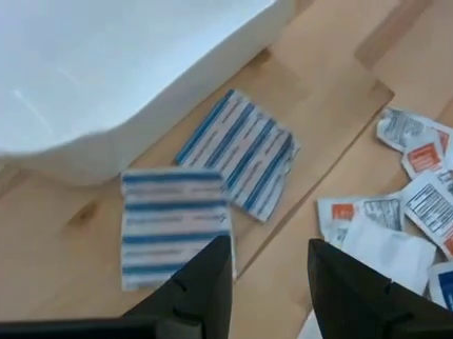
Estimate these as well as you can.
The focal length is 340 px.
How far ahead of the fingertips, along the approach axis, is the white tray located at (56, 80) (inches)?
4.3 inches.
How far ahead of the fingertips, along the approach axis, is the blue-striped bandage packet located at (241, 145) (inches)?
4.3 inches.
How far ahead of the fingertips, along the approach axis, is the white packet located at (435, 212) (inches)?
4.1 inches.
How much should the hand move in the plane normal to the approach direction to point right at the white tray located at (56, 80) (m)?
0.118 metres left, 0.050 metres up.
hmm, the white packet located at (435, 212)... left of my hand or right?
Right.
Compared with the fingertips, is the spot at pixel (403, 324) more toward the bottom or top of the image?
Bottom.
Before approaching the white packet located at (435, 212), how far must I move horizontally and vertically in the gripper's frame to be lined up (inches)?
4.5 inches right, 1.2 inches down.
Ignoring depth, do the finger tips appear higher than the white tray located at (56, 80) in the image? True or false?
False.
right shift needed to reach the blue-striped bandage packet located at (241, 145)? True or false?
False.
